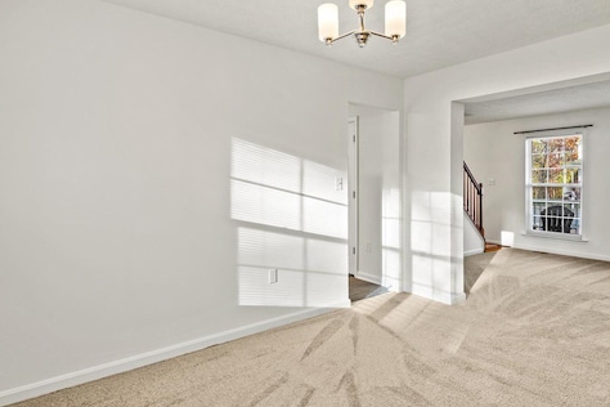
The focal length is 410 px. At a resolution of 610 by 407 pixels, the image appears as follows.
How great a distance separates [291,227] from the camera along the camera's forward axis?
374 cm

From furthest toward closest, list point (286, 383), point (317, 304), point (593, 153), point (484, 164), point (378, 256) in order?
point (484, 164), point (593, 153), point (378, 256), point (317, 304), point (286, 383)

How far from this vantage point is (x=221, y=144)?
3287 millimetres

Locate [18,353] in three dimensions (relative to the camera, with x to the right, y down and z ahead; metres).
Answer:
(-1.70, 0.88, 2.56)

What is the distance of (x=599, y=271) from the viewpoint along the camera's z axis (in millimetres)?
5621

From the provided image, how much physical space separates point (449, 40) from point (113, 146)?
278 cm

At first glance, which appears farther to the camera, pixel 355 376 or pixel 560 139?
pixel 560 139

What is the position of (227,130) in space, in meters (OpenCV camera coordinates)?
(-0.62, -0.59, 3.31)

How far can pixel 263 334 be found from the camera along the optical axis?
11.7ft

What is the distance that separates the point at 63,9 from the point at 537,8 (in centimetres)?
315

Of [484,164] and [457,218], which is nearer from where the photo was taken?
[457,218]

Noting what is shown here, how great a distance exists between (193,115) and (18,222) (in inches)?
51.6

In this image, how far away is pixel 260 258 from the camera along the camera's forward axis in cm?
355

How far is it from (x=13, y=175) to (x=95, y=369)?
1338mm

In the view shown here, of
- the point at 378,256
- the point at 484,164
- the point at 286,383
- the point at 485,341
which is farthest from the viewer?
the point at 484,164

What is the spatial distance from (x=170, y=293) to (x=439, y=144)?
2995 millimetres

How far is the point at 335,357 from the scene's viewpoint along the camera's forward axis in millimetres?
3076

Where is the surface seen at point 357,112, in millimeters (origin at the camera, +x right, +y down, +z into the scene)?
(661, -1144, 5033)

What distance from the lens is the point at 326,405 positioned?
8.04 feet

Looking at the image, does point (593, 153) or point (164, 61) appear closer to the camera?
point (164, 61)

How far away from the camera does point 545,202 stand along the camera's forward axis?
6989mm

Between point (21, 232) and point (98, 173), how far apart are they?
1.79 feet

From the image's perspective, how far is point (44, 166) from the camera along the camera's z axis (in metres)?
2.57
